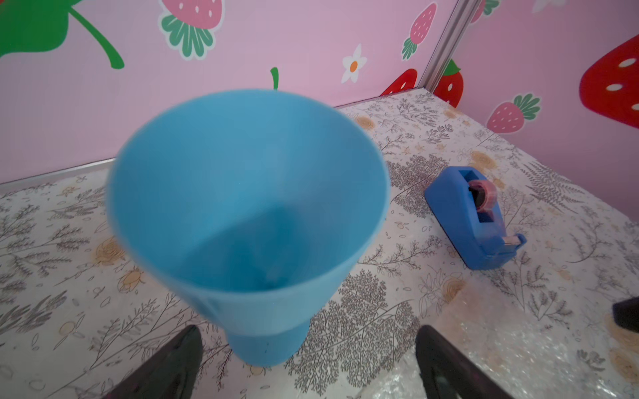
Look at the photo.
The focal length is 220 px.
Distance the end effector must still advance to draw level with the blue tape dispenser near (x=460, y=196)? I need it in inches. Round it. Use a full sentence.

The along-axis distance from the fingertips to the blue tape dispenser near (x=460, y=196) works out to 6in.

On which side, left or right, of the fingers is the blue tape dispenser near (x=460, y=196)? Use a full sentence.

Horizontally, the blue tape dispenser near (x=460, y=196) is offset from the gripper to the right.

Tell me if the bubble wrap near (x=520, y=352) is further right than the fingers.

yes

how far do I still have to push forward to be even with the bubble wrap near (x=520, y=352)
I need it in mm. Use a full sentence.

The approach depth from the fingertips to the bubble wrap near (x=520, y=352) is about 61mm.

